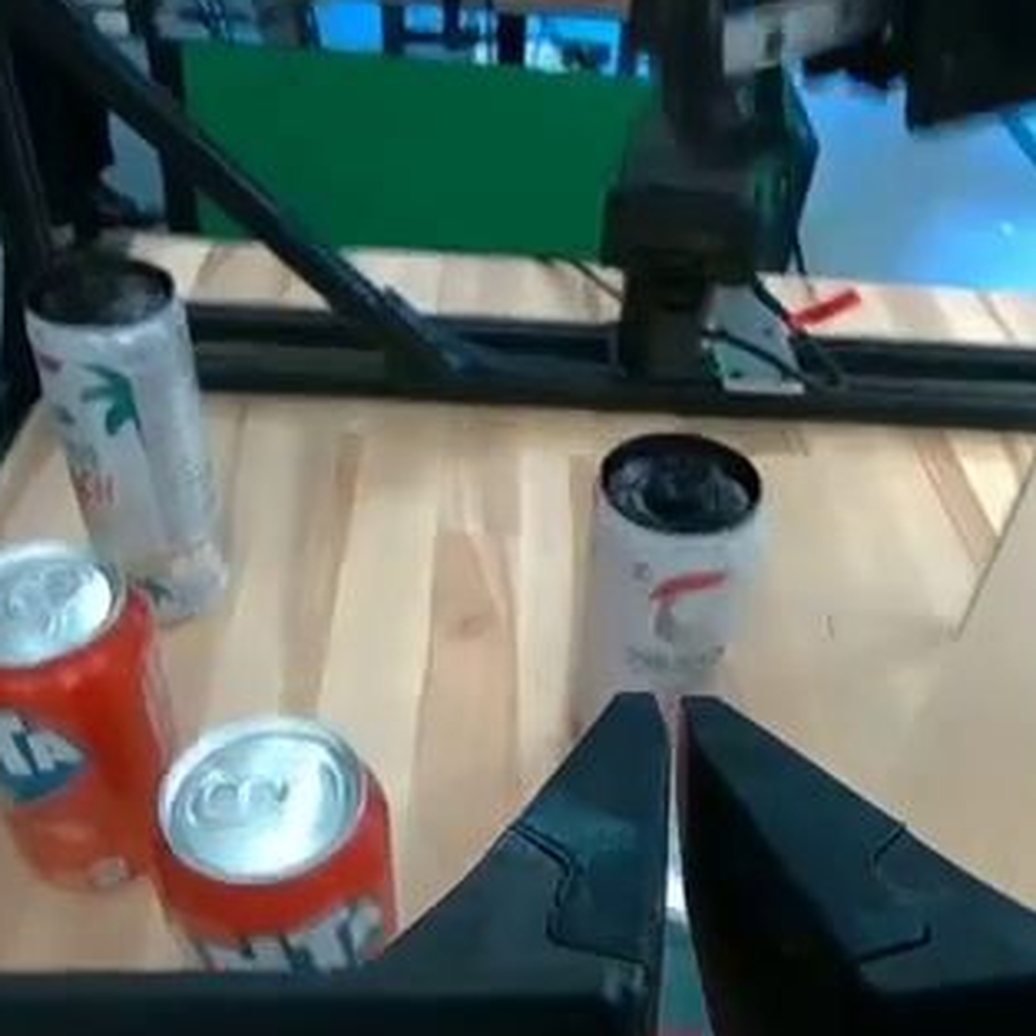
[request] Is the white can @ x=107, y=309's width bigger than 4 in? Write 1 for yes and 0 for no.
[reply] 0
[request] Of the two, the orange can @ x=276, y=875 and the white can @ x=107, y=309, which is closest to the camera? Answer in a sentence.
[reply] Of the orange can @ x=276, y=875 and the white can @ x=107, y=309, the lower depth value goes to the orange can.
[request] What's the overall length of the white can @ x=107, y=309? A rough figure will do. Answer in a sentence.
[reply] Based on the photo, the length of the white can @ x=107, y=309 is estimated at 6 in.
